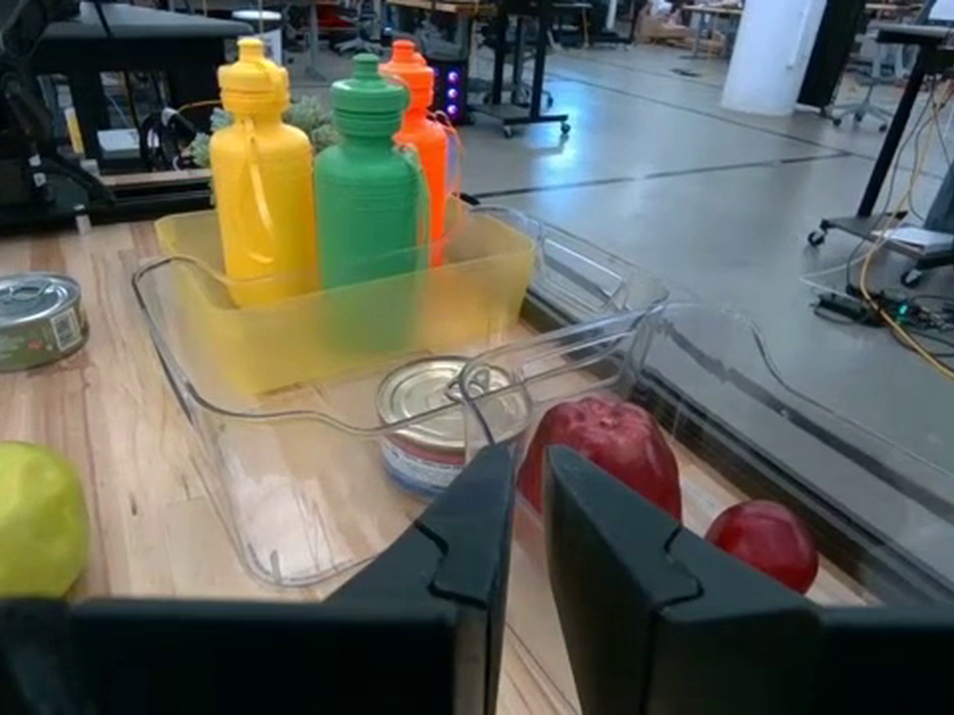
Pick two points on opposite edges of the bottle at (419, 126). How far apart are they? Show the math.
Actual size ≈ 15.8 cm
Endpoints: (400, 39), (445, 241)
Size in pixels = √((445 - 400)² + (241 - 39)²) = 207 px
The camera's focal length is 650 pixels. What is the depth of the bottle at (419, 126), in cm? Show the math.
Depth = focal length · actual size / size in pixels = 650 · 15.8 / 207 = 49.6 cm
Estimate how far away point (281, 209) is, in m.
0.46
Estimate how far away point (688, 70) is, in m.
6.97
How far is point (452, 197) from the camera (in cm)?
56.4
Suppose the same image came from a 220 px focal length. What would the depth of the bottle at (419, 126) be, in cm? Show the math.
Depth = focal length · actual size / size in pixels = 220 · 15.8 / 207 = 16.8 cm
